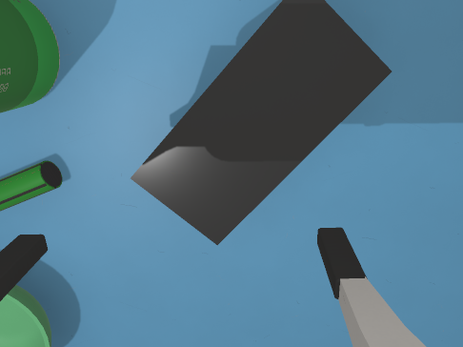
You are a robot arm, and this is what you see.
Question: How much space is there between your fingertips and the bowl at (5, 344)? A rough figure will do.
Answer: I'd put it at 0.24 m.

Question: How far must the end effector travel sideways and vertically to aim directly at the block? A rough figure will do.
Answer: Move the gripper 0.03 m to the right and 0.03 m up.

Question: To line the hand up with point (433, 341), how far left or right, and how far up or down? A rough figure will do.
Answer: Translate 0.17 m to the right and 0.15 m down.

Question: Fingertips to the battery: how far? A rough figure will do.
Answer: Close to 0.15 m.

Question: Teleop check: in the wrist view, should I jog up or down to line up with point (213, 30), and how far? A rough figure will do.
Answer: About 0.07 m up.

